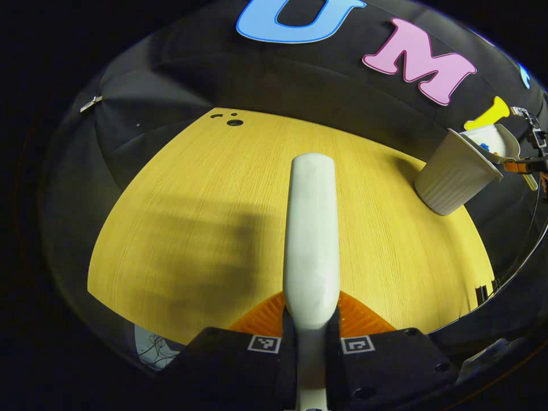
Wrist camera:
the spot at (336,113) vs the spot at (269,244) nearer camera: The spot at (269,244)
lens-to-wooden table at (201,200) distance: 32.2 centimeters
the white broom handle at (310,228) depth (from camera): 11.0 centimeters
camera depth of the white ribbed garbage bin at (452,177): 29.4 centimeters
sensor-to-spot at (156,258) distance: 23.8 centimeters
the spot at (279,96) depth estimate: 51.7 centimeters
